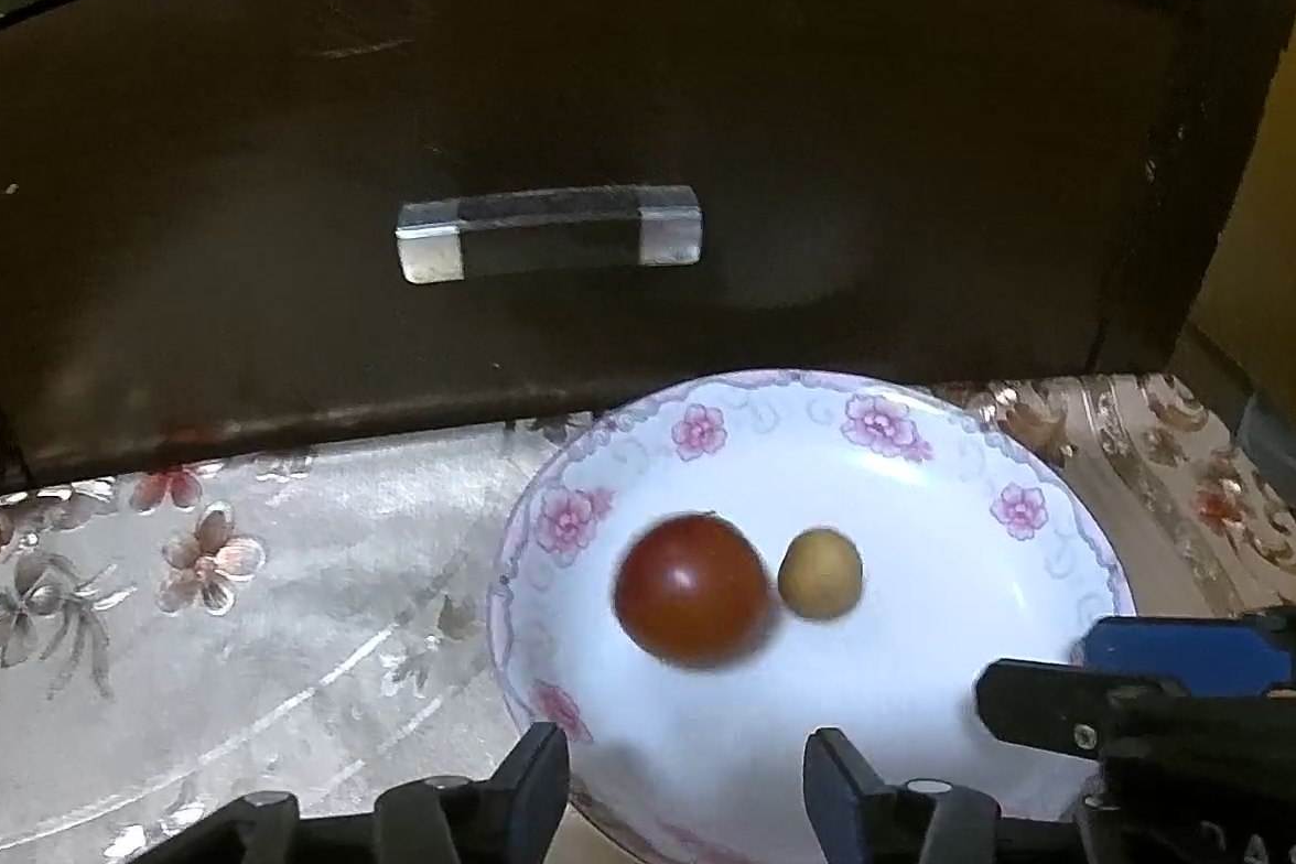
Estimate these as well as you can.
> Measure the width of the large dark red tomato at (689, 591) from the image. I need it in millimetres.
40 mm.
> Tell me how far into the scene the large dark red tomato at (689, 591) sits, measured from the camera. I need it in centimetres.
21 cm.
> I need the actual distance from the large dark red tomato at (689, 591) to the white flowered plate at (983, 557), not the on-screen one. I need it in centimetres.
10 cm.
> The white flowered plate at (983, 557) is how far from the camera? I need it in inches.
10 in.
